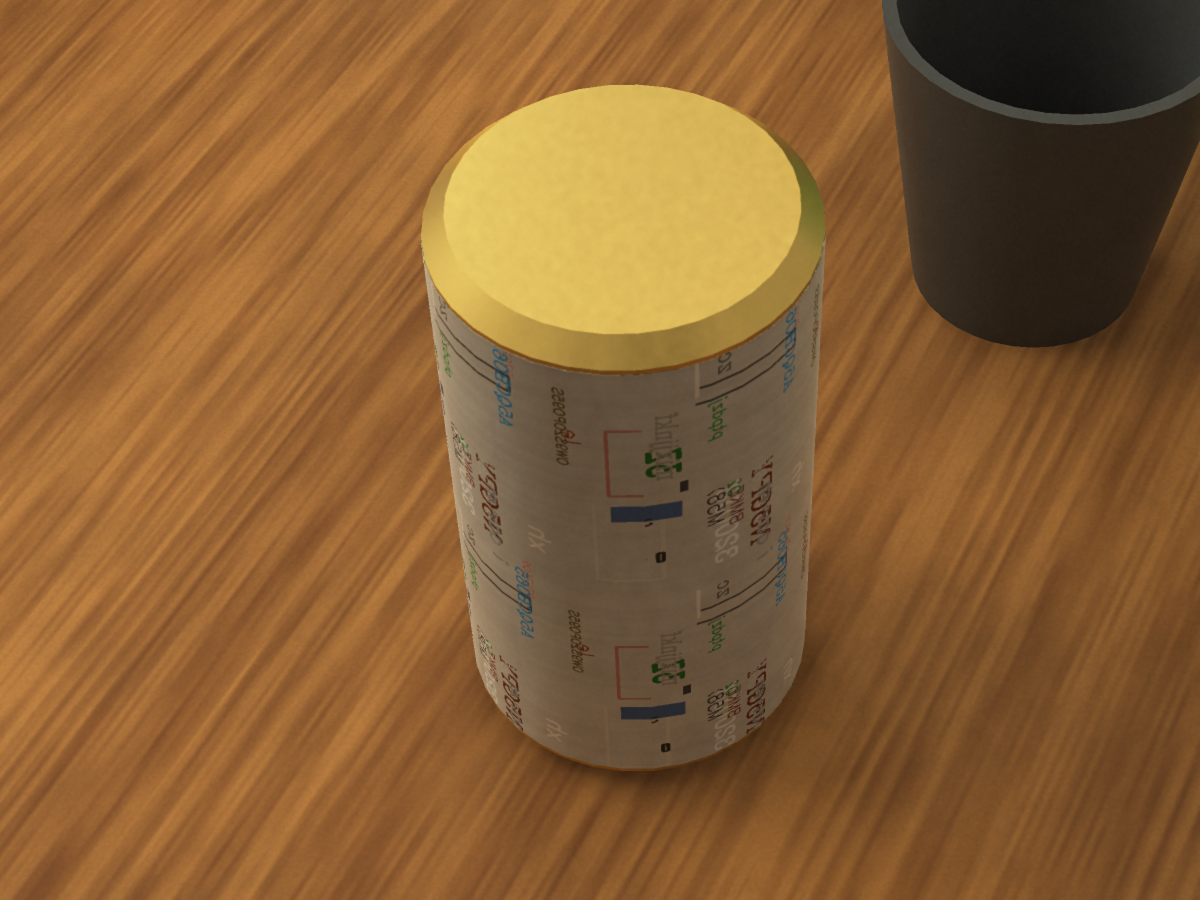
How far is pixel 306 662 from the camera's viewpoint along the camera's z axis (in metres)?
0.477

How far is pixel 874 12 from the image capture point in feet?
1.971

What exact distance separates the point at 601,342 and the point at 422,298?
0.181 meters

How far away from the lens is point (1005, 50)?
52.9cm

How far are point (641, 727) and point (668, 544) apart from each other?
0.055 metres

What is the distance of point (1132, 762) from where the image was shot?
45.5cm

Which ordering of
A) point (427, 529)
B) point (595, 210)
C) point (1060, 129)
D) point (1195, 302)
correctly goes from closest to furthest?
1. point (595, 210)
2. point (1060, 129)
3. point (427, 529)
4. point (1195, 302)

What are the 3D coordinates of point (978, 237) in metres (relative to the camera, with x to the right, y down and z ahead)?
(0.080, -0.045, 0.498)

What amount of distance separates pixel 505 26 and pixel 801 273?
0.247 meters

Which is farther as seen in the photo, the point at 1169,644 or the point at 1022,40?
the point at 1022,40

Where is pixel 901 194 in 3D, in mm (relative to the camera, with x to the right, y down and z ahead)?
(71, -60, 558)

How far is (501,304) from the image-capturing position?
1.214 feet

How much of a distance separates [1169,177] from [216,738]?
22.4cm

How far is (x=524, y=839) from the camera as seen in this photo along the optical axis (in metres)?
0.448

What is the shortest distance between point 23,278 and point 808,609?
0.203 metres

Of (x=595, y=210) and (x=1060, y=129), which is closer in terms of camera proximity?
(x=595, y=210)

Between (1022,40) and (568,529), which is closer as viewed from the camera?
(568,529)

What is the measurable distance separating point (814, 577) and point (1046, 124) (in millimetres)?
102

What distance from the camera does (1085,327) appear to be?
1.712 feet

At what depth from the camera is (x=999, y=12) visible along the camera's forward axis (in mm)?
522

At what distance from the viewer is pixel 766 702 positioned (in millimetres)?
454

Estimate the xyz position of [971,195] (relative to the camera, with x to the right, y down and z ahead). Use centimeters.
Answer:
(7.7, -5.2, 48.8)

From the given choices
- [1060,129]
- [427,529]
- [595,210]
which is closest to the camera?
[595,210]
